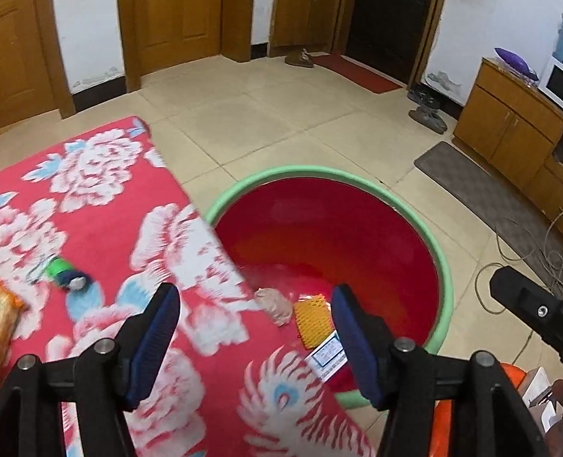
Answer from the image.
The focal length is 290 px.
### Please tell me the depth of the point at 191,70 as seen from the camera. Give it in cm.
Looks like 175.8 centimetres.

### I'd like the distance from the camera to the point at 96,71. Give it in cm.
I'd estimate 123.5 centimetres.

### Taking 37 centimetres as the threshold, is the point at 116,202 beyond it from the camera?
no

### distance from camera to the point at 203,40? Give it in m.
Around 1.831 metres.

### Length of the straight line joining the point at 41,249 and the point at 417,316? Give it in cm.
Around 36.3 centimetres.

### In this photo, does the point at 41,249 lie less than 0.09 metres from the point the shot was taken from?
no

